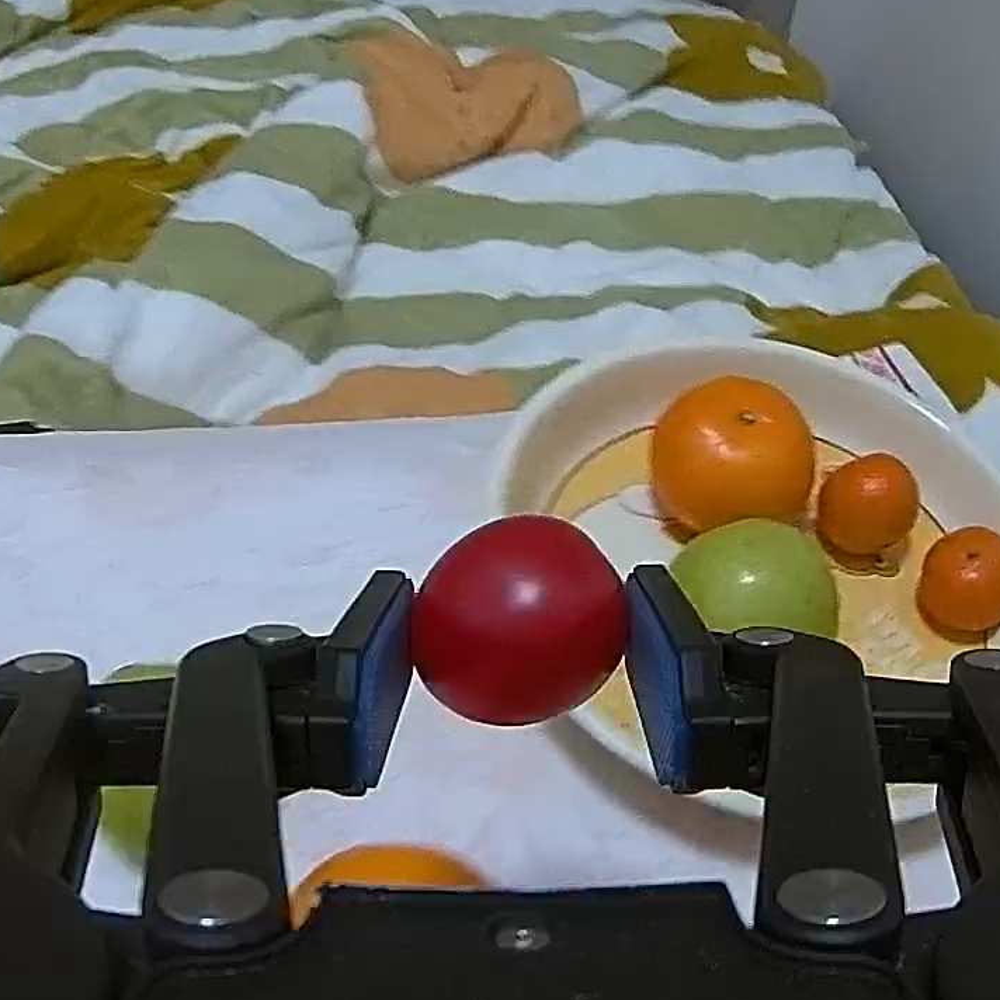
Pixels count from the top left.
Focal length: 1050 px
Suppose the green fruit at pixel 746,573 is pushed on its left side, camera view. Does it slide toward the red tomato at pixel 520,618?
no
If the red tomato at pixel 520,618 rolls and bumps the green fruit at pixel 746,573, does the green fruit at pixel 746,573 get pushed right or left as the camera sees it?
right
